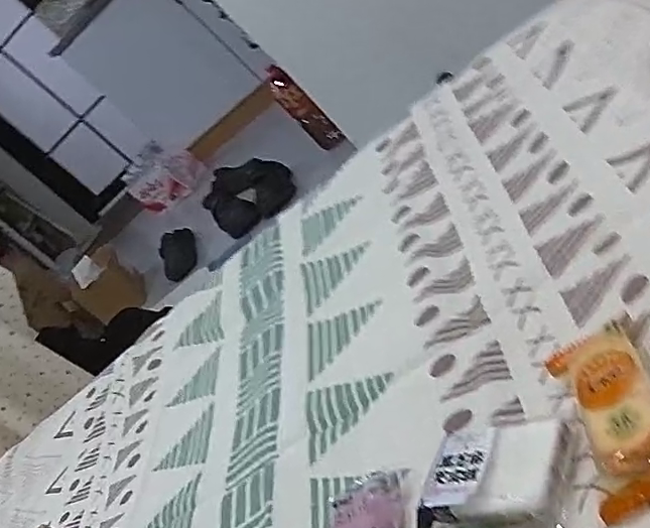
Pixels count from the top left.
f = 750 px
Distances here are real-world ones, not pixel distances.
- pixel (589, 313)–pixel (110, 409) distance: 22.1 in
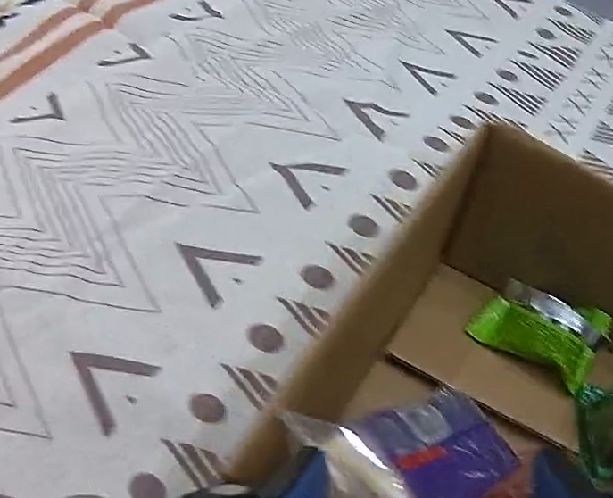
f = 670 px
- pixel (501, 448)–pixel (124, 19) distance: 17.1 in
